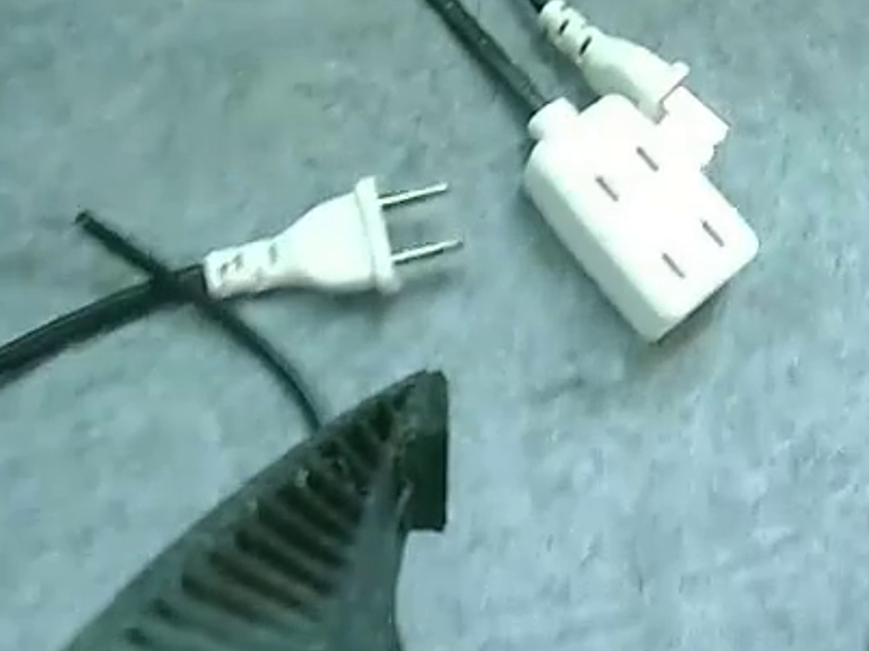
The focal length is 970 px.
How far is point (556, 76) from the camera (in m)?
0.25
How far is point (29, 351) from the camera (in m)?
0.20
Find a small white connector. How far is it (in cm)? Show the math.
Position in the image: (338, 249)
Endpoints: (330, 200), (332, 291)
Size in the image = √((332 − 330)² + (291 − 200)²) = 91 px
Actual size ≈ 2.0 cm
Distance = focal length × actual size ÷ size in the image = 970 × 2.0 ÷ 91 = 21.3 cm
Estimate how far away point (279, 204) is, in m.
0.22
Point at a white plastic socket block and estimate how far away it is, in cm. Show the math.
Position in the image: (612, 180)
Endpoints: (551, 104), (708, 297)
Size in the image = √((708 − 551)² + (297 − 104)²) = 249 px
Actual size ≈ 5.7 cm
Distance = focal length × actual size ÷ size in the image = 970 × 5.7 ÷ 249 = 22.2 cm
